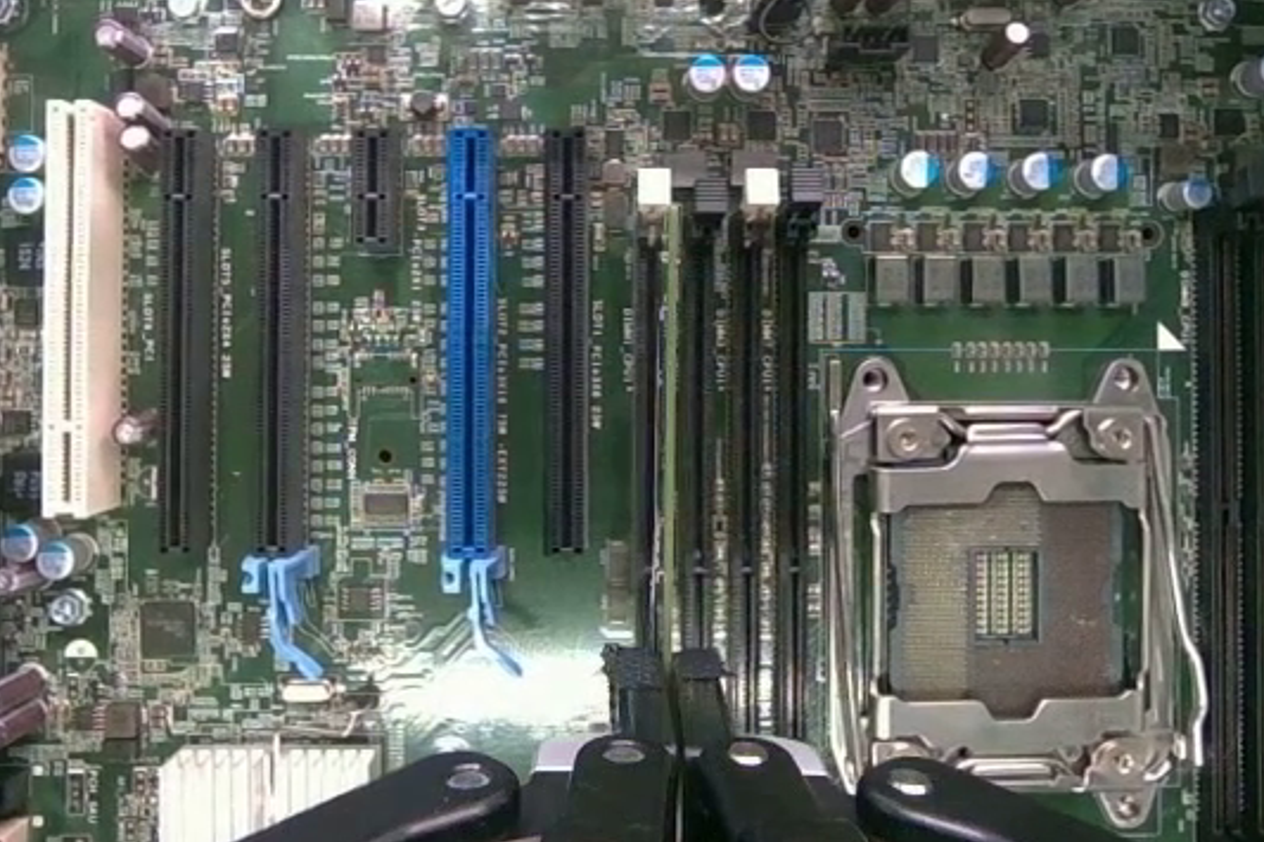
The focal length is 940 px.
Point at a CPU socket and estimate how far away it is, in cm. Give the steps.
Position in the image: (1013, 582)
Opposite edges: (828, 592), (1184, 592)
Size in the image = 1184 - 828 = 356 px
Actual size ≈ 7.7 cm
Distance from the camera = focal length × actual size / size in the image = 940 × 7.7 / 356 = 20.3 cm
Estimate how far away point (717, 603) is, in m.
0.20
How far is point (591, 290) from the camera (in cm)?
20.7
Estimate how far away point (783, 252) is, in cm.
20.5
